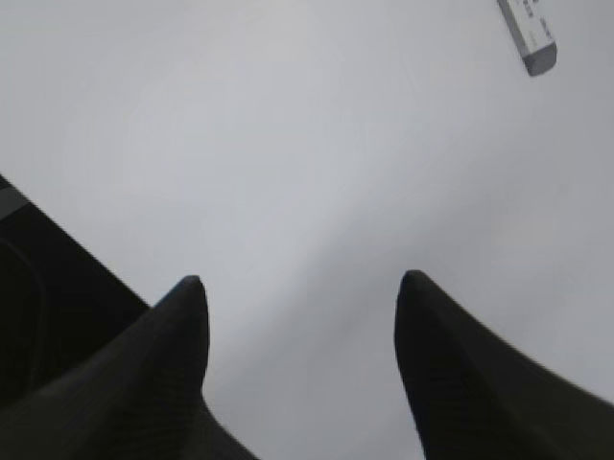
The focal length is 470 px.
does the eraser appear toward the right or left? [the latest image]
Right.
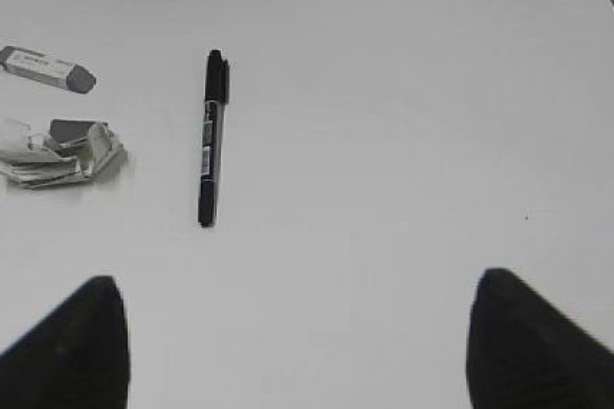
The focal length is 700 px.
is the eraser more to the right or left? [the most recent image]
Left.
